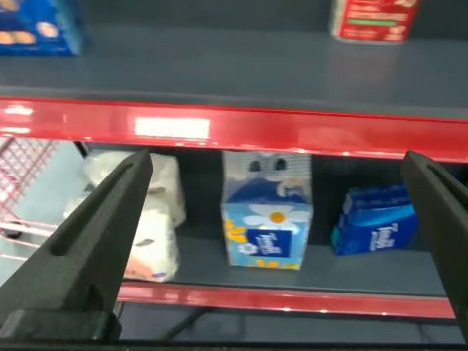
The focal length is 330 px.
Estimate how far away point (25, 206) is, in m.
1.307
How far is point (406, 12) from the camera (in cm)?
34.3
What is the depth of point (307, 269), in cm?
63.3
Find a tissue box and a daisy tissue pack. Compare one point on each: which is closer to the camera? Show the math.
Tissue box: at (377, 226), depth ≈ 58.5 cm
Daisy tissue pack: at (267, 196), depth ≈ 49.4 cm
Depths: 49.4 < 58.5
Answer: daisy tissue pack
